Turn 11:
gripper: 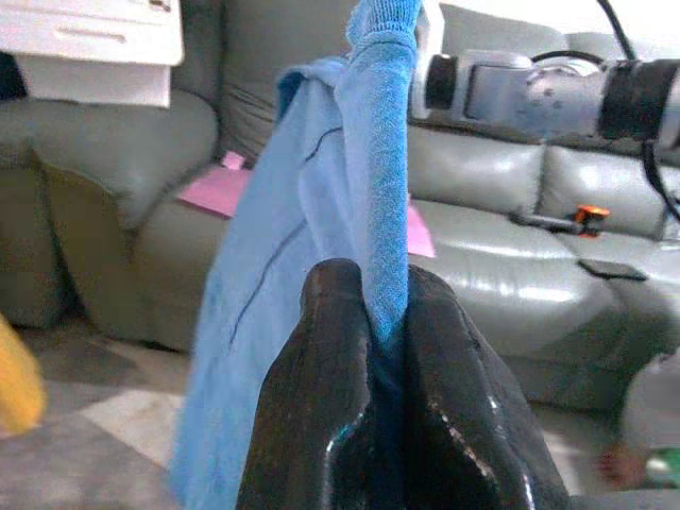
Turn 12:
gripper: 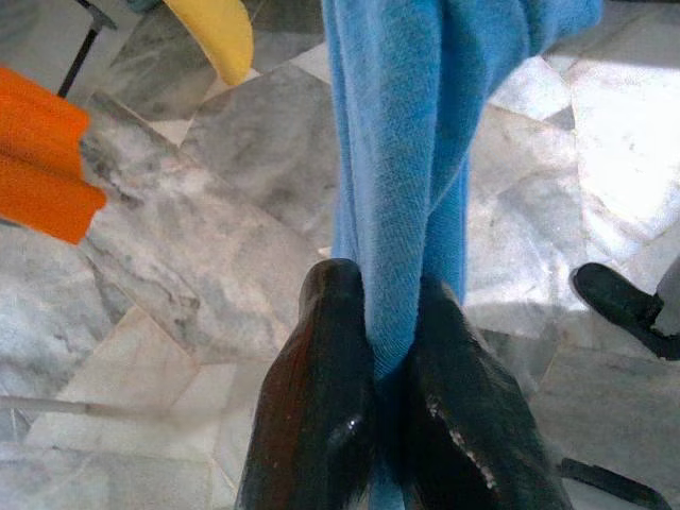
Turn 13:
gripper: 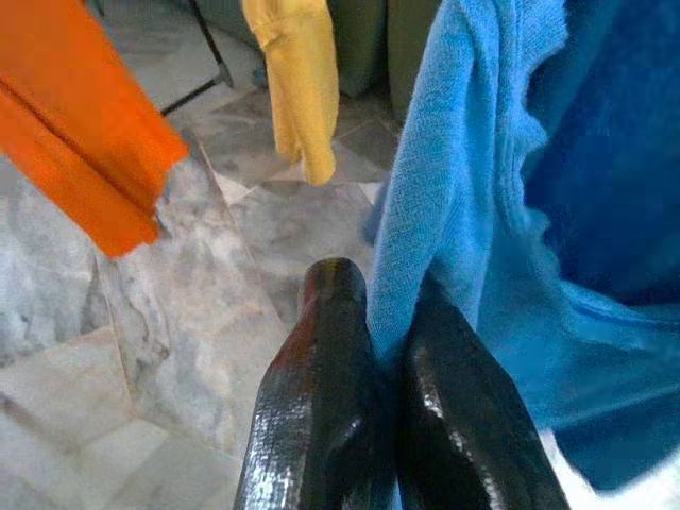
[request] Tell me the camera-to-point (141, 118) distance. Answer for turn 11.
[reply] Roughly 96.2 cm.
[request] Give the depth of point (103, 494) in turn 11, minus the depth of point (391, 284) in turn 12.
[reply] 76.0 cm.
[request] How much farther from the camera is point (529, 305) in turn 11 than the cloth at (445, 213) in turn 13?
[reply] 88.4 cm.
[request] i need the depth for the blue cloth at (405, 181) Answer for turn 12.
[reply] Roughly 6.0 cm.
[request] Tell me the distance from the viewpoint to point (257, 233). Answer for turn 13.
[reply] Roughly 93.8 cm.
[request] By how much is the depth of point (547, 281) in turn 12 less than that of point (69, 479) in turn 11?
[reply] 13.0 cm.
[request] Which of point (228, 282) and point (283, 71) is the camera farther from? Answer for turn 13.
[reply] Point (228, 282).
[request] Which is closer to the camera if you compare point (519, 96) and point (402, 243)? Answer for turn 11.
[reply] Point (402, 243).
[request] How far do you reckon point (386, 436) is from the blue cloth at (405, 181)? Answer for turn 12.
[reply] Roughly 4.0 cm.
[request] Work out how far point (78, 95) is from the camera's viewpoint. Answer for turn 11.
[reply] Roughly 95.6 cm.
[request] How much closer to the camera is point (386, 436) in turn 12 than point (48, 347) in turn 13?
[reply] 74.5 cm.
